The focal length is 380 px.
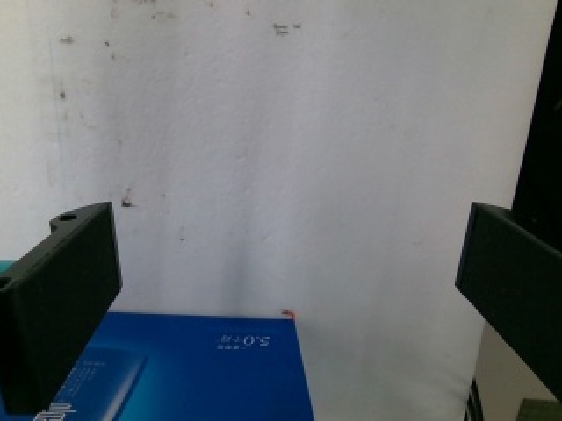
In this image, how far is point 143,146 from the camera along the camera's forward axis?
0.230 metres

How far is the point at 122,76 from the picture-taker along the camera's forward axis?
0.719 ft

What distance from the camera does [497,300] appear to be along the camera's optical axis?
0.297ft

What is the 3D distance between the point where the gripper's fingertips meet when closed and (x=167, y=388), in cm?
13.1

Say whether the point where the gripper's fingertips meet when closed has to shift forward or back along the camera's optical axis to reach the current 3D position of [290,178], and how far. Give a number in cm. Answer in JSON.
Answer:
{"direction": "forward", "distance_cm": 13.1}

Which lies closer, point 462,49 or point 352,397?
point 462,49

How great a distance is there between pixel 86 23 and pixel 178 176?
102 mm

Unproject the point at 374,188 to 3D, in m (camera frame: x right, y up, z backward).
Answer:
(0.060, 0.014, -0.250)

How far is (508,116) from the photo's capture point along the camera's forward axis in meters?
0.248

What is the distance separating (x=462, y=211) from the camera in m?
0.260

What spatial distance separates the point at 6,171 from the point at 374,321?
0.264 meters

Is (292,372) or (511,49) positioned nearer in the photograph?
(292,372)

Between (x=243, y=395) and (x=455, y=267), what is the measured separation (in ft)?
0.556

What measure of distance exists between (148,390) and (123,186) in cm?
12.1

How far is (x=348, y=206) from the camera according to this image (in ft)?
0.825

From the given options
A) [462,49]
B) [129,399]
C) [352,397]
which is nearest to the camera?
[129,399]

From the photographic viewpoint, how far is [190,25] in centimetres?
21.6

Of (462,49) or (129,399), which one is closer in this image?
(129,399)

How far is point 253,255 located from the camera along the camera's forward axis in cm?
25.3

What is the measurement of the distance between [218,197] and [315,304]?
10.0 centimetres

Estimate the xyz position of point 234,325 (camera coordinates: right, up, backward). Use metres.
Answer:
(-0.031, -0.076, -0.250)

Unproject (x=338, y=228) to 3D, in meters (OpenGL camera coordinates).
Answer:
(0.037, -0.012, -0.254)

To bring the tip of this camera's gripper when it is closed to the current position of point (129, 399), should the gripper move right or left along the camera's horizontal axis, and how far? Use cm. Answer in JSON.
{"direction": "left", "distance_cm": 7.7}

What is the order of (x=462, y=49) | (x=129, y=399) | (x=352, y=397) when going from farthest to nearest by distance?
1. (x=352, y=397)
2. (x=462, y=49)
3. (x=129, y=399)

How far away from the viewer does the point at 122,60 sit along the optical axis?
0.713 ft

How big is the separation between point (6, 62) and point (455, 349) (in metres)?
0.353

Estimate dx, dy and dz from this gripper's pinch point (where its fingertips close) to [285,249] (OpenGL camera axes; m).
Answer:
(0.000, -0.020, -0.142)
